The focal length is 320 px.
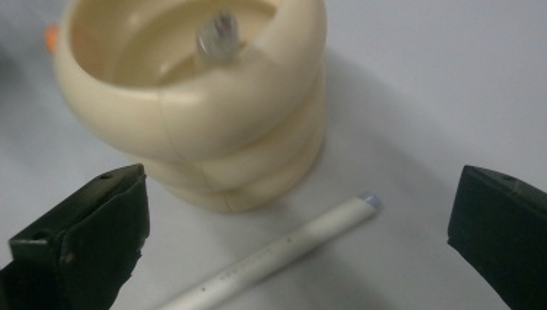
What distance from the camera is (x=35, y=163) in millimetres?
210

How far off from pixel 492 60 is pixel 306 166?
13.6 cm

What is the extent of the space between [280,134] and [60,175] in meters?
0.165

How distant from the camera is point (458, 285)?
5.78 inches

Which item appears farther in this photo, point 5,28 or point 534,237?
point 5,28

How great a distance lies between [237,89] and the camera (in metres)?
0.093

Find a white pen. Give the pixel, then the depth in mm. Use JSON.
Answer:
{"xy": [264, 267], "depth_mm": 152}

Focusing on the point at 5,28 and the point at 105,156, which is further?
the point at 5,28

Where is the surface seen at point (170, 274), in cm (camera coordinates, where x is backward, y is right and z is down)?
(-16.6, -5.5, 6.4)

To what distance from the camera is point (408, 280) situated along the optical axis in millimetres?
150

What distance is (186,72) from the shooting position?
0.181m

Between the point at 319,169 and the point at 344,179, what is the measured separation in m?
0.015

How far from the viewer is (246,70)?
0.093 metres

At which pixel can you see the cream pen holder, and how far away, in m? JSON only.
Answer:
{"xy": [198, 124], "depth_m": 0.095}

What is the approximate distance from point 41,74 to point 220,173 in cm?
21.6

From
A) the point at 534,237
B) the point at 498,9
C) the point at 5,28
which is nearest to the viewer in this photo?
the point at 534,237

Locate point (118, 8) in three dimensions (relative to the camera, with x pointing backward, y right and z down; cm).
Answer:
(-13.4, -6.7, -6.3)

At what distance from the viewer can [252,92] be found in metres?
0.095

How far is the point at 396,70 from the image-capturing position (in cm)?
20.1
